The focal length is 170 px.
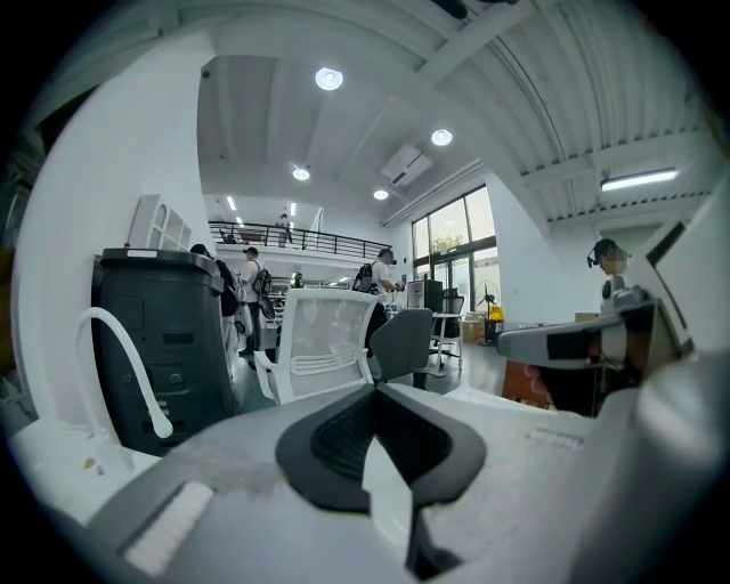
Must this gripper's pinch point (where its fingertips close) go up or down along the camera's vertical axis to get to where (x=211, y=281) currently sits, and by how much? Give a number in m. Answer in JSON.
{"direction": "up", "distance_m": 0.113}

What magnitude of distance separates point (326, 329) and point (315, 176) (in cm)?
598.0

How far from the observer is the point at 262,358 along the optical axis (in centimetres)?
69.2

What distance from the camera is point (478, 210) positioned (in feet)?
12.78

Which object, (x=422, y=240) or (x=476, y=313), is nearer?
(x=476, y=313)

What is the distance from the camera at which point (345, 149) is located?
12.786 ft

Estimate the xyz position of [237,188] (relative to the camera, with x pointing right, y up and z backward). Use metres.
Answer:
(-3.948, 3.245, -4.015)

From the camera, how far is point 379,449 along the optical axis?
345mm

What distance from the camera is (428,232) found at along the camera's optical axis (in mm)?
5437

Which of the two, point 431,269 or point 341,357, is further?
point 431,269

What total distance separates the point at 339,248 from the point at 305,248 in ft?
3.92

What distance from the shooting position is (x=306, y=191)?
4.96m

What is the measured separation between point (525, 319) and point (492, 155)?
3.25 metres

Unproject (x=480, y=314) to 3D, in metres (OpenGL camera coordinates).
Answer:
(2.634, -0.450, -3.566)

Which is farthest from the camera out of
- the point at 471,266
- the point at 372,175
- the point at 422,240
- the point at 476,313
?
the point at 422,240

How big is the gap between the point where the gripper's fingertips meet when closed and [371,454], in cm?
40.5

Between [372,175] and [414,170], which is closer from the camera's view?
[414,170]

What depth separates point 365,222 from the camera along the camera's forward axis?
626.9 centimetres

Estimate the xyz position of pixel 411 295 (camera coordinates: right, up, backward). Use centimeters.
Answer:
(61.5, -1.6, -236.7)

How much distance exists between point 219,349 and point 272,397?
0.35 metres

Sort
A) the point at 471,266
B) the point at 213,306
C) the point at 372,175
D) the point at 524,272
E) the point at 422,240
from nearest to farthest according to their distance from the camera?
the point at 213,306, the point at 524,272, the point at 471,266, the point at 372,175, the point at 422,240

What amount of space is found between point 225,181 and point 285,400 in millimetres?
6331

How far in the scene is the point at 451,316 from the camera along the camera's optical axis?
1.80 meters

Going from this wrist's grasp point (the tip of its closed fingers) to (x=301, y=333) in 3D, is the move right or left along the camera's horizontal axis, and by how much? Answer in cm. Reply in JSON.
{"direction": "left", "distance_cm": 26.7}

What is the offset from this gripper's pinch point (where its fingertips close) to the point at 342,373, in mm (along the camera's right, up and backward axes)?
(-127, -329, -677)

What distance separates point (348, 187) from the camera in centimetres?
541.9

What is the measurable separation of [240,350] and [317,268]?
3.72 m
